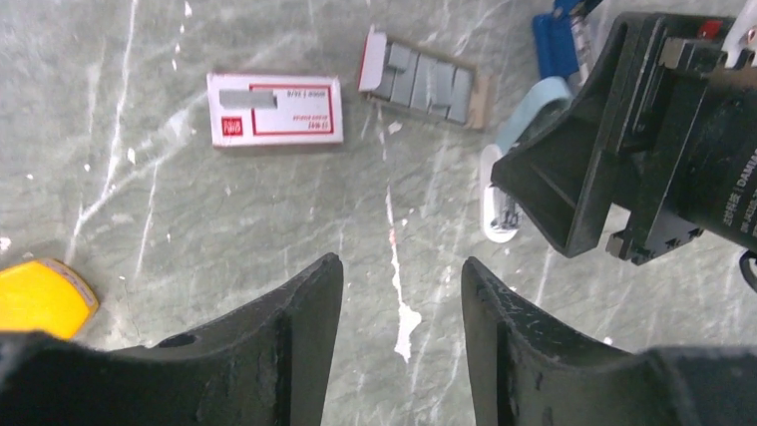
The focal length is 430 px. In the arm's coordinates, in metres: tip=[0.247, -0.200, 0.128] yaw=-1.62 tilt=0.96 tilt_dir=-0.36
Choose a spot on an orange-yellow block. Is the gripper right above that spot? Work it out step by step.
Orange-yellow block: pixel (45, 295)
Where the gripper would land: (329, 243)
Offset right in the picture ≈ -0.131 m
Offset up in the picture ≈ -0.020 m
Picture right, in the arm's axes = (cos(yaw), sin(yaw)) = (cos(-1.62), sin(-1.62)) = (-0.049, -0.999)
Picture up, in the arm's axes = (-sin(yaw), cos(yaw)) = (0.999, -0.049)
Move = offset right × picture right + offset up × picture up = -0.131 × (-0.049, -0.999) + (-0.020) × (0.999, -0.049) = (-0.014, 0.132) m
Goal = tip + move = (0.247, -0.200) + (-0.014, 0.132) = (0.233, -0.068) m
Length of the move = √((-0.014)² + 0.132²) = 0.133 m
Lined up (within 0.02 m)? 0.133 ≥ 0.02, so no
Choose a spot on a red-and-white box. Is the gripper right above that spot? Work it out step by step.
Red-and-white box: pixel (271, 110)
Where the gripper would land: (329, 243)
Offset right in the picture ≈ -0.036 m
Offset up in the picture ≈ 0.072 m
Picture right, in the arm's axes = (cos(yaw), sin(yaw)) = (cos(-1.62), sin(-1.62)) = (-0.049, -0.999)
Picture up, in the arm's axes = (-sin(yaw), cos(yaw)) = (0.999, -0.049)
Move = offset right × picture right + offset up × picture up = -0.036 × (-0.049, -0.999) + 0.072 × (0.999, -0.049) = (0.074, 0.032) m
Goal = tip + move = (0.247, -0.200) + (0.074, 0.032) = (0.321, -0.168) m
Length of the move = √(0.074² + 0.032²) = 0.081 m
Lined up (within 0.02 m)? 0.081 ≥ 0.02, so no
